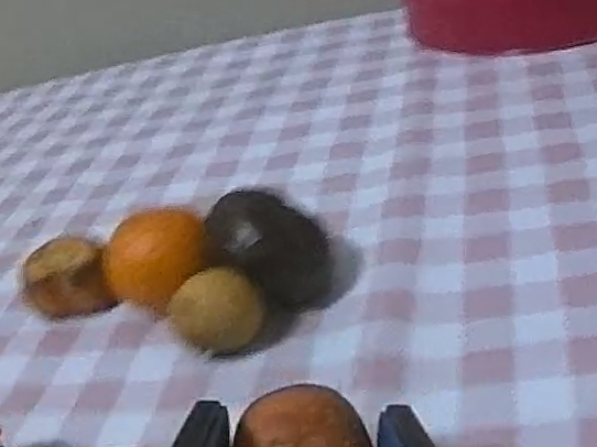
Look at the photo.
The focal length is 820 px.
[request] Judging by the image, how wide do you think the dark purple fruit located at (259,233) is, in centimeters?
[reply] 2.5 centimeters
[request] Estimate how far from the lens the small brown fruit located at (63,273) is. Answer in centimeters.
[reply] 27.5 centimeters
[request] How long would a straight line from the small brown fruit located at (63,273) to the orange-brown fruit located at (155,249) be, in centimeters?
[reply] 4.2 centimeters
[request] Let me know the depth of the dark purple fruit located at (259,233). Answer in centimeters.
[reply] 24.3 centimeters
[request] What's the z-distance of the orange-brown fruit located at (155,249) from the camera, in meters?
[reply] 0.256 meters
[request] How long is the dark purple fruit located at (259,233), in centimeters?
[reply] 4.4 centimeters
